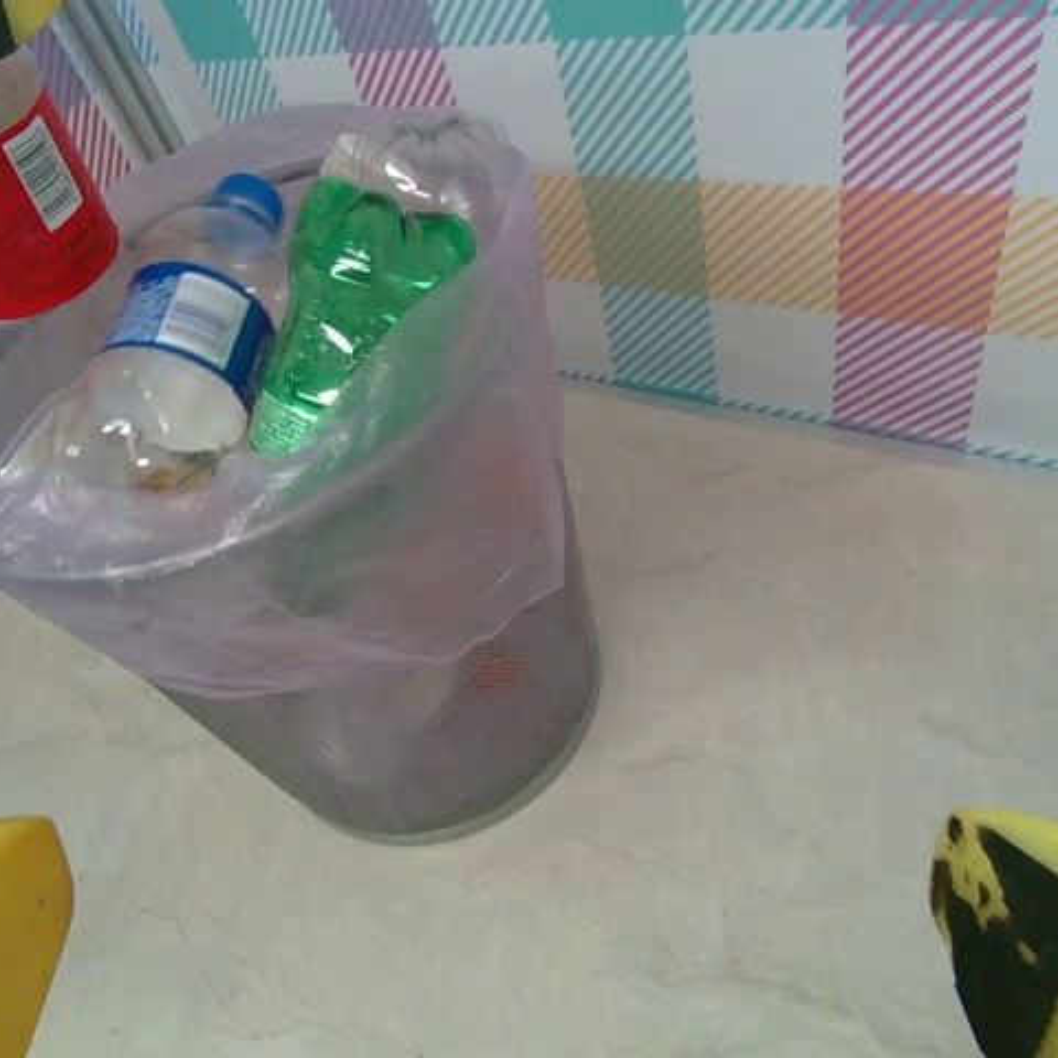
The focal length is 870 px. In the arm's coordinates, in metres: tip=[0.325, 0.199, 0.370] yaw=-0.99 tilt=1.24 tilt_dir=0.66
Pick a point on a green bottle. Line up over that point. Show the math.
Green bottle: pixel (353, 298)
Spot straight below the gripper: below the image
Gap right in the image ≈ -0.053 m
Gap up in the image ≈ 0.198 m
Image right, in the arm's axes = (cos(yaw), sin(yaw)) = (cos(-0.99), sin(-0.99)) = (0.549, -0.836)
Image up, in the arm's axes = (-sin(yaw), cos(yaw)) = (0.836, 0.549)
Move = gap right × image right + gap up × image up = -0.053 × (0.549, -0.836) + 0.198 × (0.836, 0.549) = (0.136, 0.153) m
Target = tip + move = (0.325, 0.199) + (0.136, 0.153) = (0.461, 0.352) m
Distance to move = √(0.136² + 0.153²) = 0.205 m
Lined up before moving (within 0.02 m)? 0.205 ≥ 0.02, so no
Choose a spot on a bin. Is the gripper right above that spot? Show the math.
Bin: pixel (448, 741)
Spot straight below the gripper: below the image
Gap right in the image ≈ -0.081 m
Gap up in the image ≈ 0.170 m
Image right, in the arm's axes = (cos(yaw), sin(yaw)) = (cos(-0.99), sin(-0.99)) = (0.549, -0.836)
Image up, in the arm's axes = (-sin(yaw), cos(yaw)) = (0.836, 0.549)
Move = gap right × image right + gap up × image up = -0.081 × (0.549, -0.836) + 0.170 × (0.836, 0.549) = (0.098, 0.161) m
Target = tip + move = (0.325, 0.199) + (0.098, 0.161) = (0.423, 0.360) m
Distance to move = √(0.098² + 0.161²) = 0.188 m
Lined up (within 0.02 m)? 0.188 ≥ 0.02, so no
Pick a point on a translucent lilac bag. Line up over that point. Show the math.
Translucent lilac bag: pixel (252, 576)
Spot straight below the gripper: below the image
Gap right in the image ≈ -0.099 m
Gap up in the image ≈ 0.138 m
Image right, in the arm's axes = (cos(yaw), sin(yaw)) = (cos(-0.99), sin(-0.99)) = (0.549, -0.836)
Image up, in the arm's axes = (-sin(yaw), cos(yaw)) = (0.836, 0.549)
Move = gap right × image right + gap up × image up = -0.099 × (0.549, -0.836) + 0.138 × (0.836, 0.549) = (0.061, 0.159) m
Target = tip + move = (0.325, 0.199) + (0.061, 0.159) = (0.386, 0.358) m
Distance to move = √(0.061² + 0.159²) = 0.170 m
Lined up before moving (within 0.02 m)? 0.170 ≥ 0.02, so no
